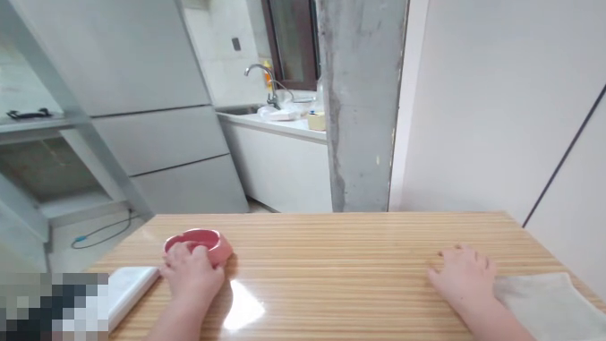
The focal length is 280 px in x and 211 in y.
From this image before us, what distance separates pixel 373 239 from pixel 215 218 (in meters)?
0.400

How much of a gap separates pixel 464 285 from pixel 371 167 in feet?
1.856

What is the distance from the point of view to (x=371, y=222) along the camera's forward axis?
0.588 meters

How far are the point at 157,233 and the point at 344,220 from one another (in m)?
0.420

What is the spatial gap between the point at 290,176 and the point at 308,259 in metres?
1.297

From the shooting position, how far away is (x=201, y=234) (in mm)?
518

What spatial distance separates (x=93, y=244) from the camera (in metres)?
1.990

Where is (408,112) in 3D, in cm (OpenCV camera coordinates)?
(27.5, -19.3, 73.7)

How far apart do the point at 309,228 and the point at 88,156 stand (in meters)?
1.871

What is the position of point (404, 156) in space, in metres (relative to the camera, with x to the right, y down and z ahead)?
(0.294, -0.051, 0.793)

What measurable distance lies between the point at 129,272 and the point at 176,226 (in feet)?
0.639

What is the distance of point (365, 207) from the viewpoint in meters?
0.928

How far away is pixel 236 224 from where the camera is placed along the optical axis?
645 mm

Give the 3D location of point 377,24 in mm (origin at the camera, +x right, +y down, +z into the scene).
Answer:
(165, -399, 669)

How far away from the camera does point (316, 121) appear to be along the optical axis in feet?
3.788

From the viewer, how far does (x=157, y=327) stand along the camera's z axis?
326 millimetres

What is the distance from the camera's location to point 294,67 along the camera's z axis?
213.4 cm

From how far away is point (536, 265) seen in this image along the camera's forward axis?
40.2cm
